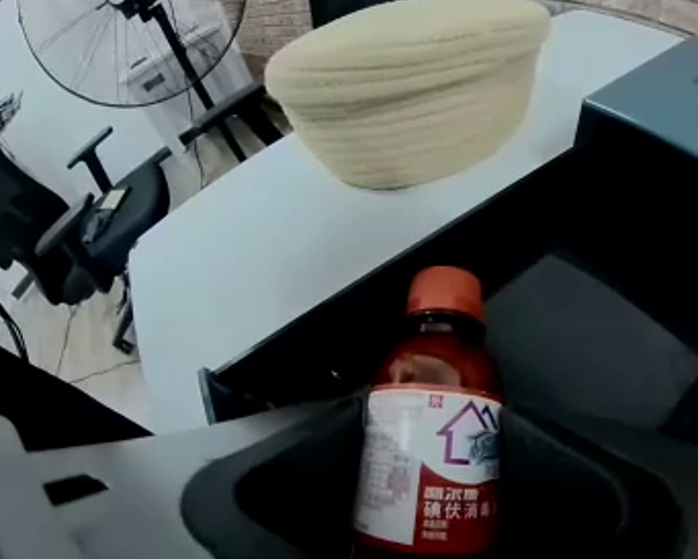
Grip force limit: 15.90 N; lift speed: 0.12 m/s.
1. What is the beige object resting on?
It is resting on a white tabletop.
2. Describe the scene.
A reddish-brown bottle with an orange-red cap and a red and white label is between the dark gripper fingers, in front of a dark open container. Behind it, a ridged beige basket-like object sits on a white table. A black office chair and a large fan are in the background.
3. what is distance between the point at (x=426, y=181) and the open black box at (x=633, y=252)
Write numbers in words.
fourteen centimetres
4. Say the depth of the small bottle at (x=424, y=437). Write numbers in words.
eight centimetres
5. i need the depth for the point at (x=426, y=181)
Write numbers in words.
twenty centimetres
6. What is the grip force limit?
15.90 N
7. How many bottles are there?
There is one bottle.
